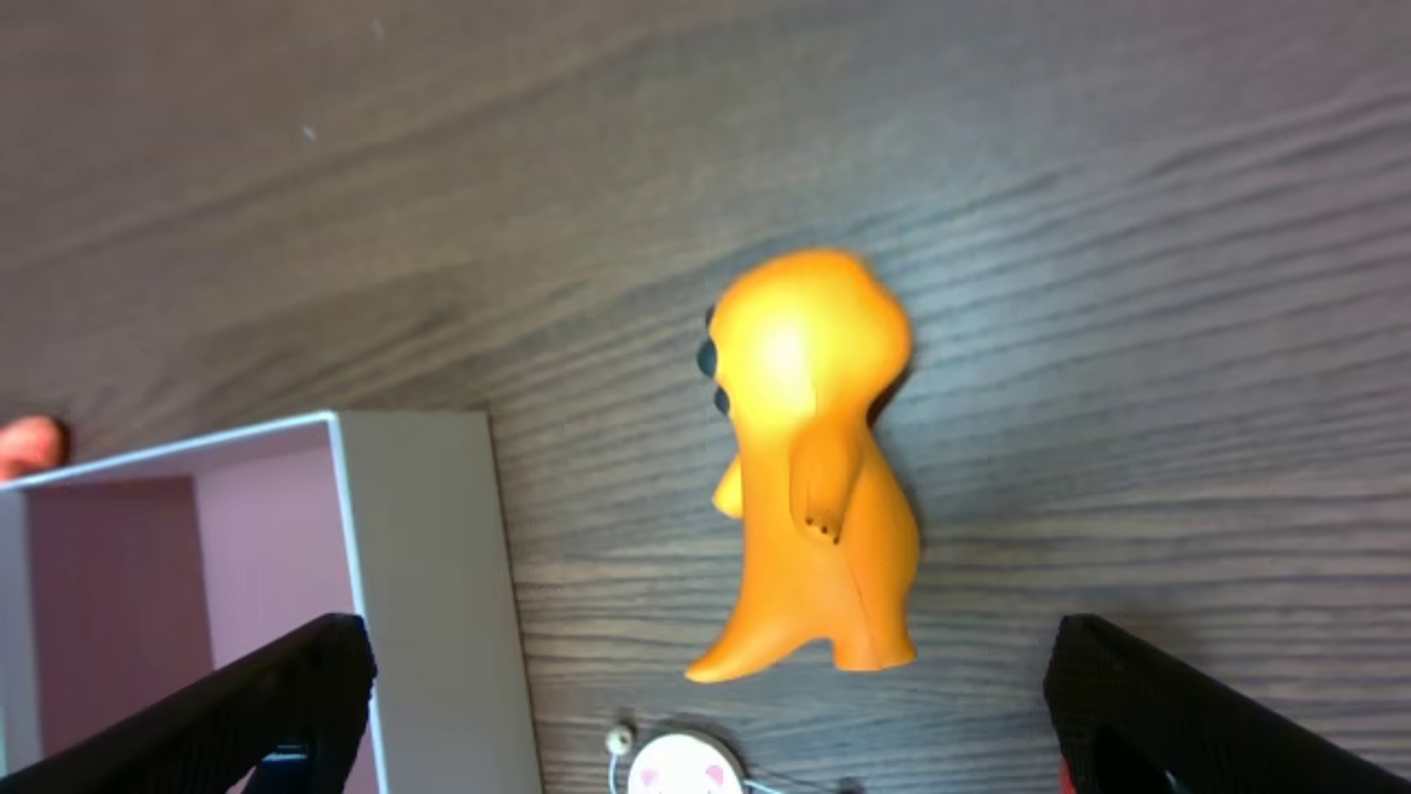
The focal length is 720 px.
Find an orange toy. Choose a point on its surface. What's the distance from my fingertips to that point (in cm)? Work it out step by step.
Where the fingertips would meet: pixel (697, 657), depth: about 9.5 cm
Orange toy: pixel (805, 353), depth: about 22.7 cm
Forward = object depth - fingertip depth = 22.7 - 9.5 = 13.2 cm
Right of the fingertips: about 3.4 cm
Down from the fingertips: about -4.8 cm
Total distance = sqrt(forward^2 + right^2 + down^2) = sqrt(13.2^2 + 3.4^2 + (-4.8)^2) = 14.5 cm
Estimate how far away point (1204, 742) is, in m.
0.066
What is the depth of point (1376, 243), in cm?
22.9
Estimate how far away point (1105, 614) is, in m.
0.250
